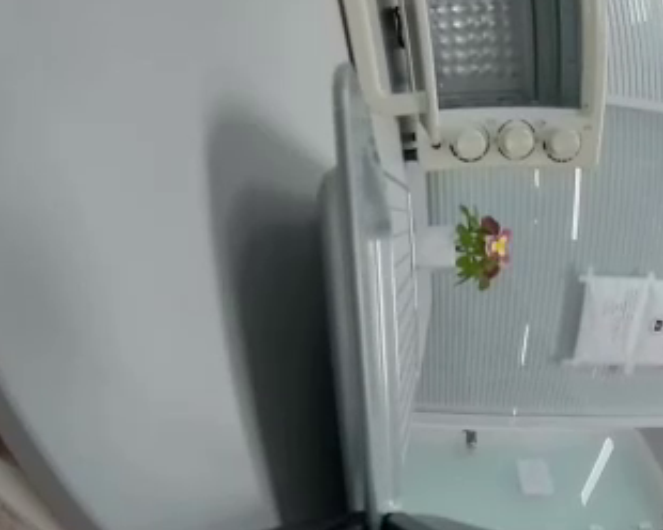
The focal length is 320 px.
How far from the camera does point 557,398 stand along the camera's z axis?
92.6 centimetres

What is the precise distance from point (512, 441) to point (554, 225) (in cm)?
167.5

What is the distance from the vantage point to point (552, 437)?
1.650 m

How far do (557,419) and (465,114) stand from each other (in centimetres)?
112.9

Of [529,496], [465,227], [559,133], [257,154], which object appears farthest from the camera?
[529,496]

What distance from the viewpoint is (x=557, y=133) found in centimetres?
35.9

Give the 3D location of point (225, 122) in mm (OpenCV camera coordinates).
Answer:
(-32, -44, 97)

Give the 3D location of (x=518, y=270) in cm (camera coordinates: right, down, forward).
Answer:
(56.9, -0.7, 90.6)

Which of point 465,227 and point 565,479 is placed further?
point 565,479

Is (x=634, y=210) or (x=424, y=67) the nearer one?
(x=424, y=67)

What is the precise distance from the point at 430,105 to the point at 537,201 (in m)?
0.816

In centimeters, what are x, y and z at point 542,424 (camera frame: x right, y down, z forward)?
(79.3, 55.8, 94.4)

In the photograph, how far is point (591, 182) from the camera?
30.72 inches

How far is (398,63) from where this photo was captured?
0.391 meters

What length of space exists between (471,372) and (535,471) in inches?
48.09

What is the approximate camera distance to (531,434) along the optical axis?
1.731 meters

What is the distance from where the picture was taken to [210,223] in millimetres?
89

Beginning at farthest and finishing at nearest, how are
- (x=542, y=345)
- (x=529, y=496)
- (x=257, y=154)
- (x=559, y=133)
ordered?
(x=529, y=496) > (x=542, y=345) > (x=559, y=133) > (x=257, y=154)

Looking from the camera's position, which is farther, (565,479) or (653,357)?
(565,479)

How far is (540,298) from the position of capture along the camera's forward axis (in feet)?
2.939

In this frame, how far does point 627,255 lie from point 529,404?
62.4 cm

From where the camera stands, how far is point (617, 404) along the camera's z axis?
2.760 ft

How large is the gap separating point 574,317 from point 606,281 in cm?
15.5
